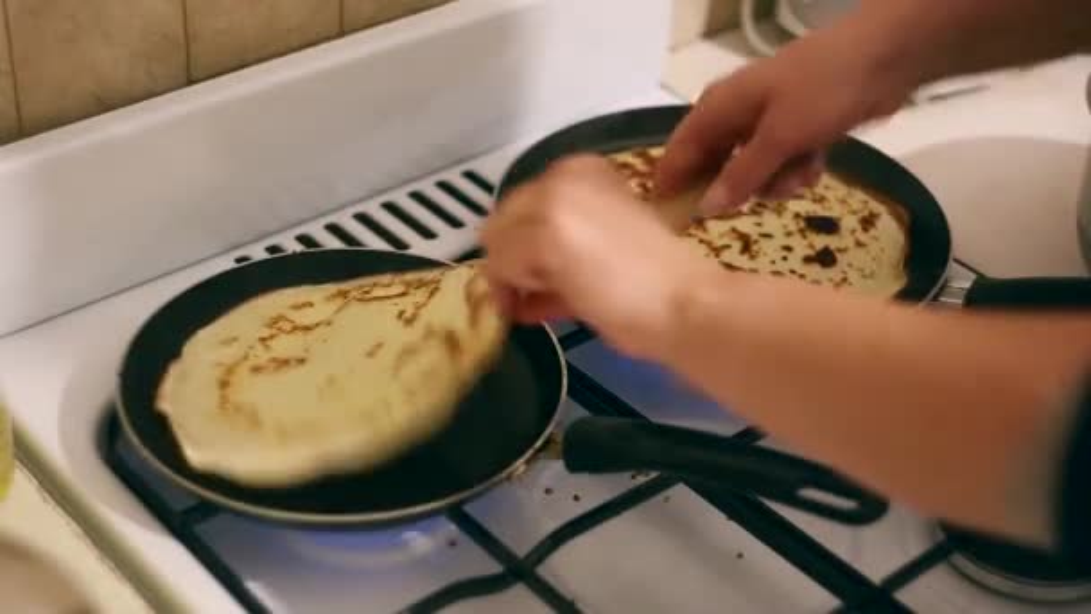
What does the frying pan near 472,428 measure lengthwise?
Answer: 1.4 ft.
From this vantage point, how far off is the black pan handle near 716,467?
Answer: 4.1 ft.
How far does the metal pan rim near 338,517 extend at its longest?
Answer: 0.7 ft.
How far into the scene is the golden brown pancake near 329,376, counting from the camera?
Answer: 4.4 ft.
